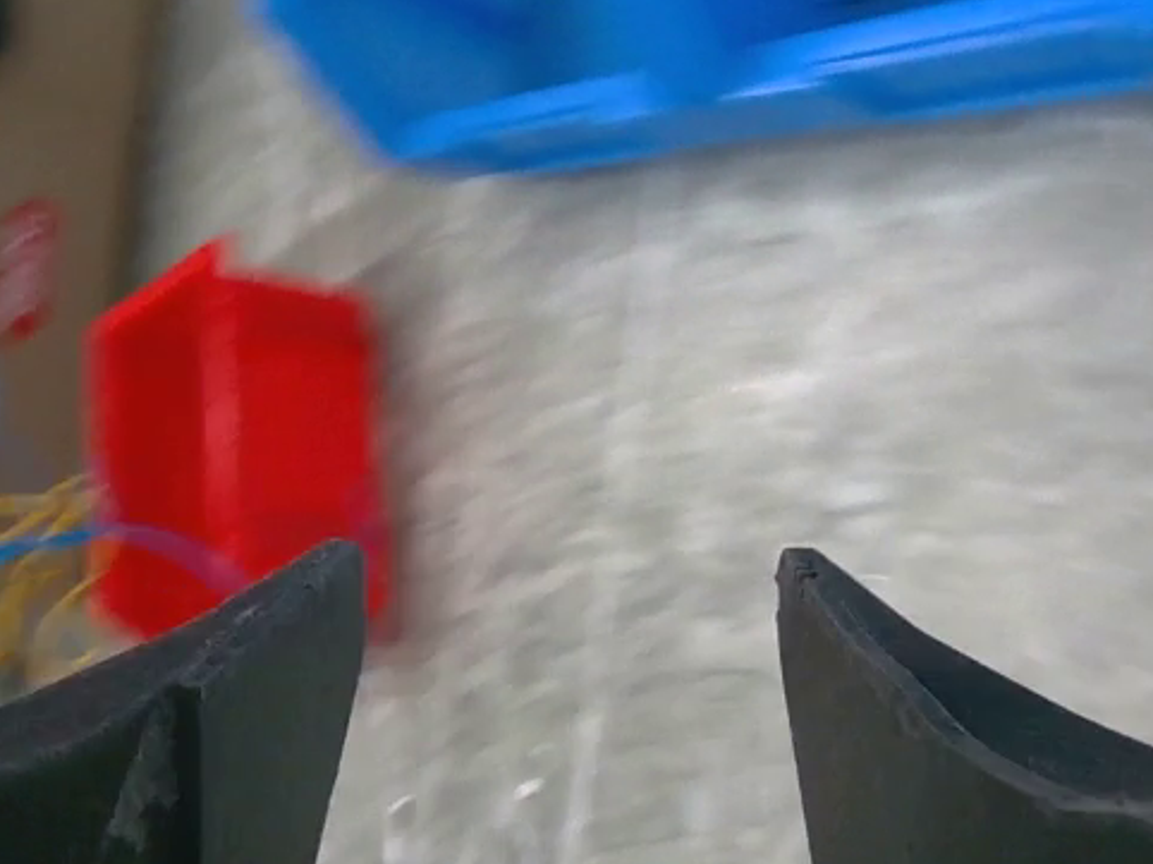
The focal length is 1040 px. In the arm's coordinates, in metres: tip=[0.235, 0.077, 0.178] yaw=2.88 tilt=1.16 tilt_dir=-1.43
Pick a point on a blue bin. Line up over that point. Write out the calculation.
Blue bin: at (548, 15)
Where the gripper would land: (1024, 565)
Offset right in the image ≈ -0.170 m
Offset up in the image ≈ 0.215 m
Image right, in the arm's axes = (cos(yaw), sin(yaw)) = (cos(2.88), sin(2.88)) = (-0.966, 0.259)
Image up, in the arm's axes = (-sin(yaw), cos(yaw)) = (-0.259, -0.966)
Move = offset right · image right + offset up · image up = -0.170 · (-0.966, 0.259) + 0.215 · (-0.259, -0.966) = (0.109, -0.252) m
New position = tip + move = (0.235, 0.077) + (0.109, -0.252) = (0.344, -0.175) m
Length of the move = √(0.109² + (-0.252)²) = 0.275 m
Lined up before moving (within 0.02 m)? 0.275 ≥ 0.02, so no
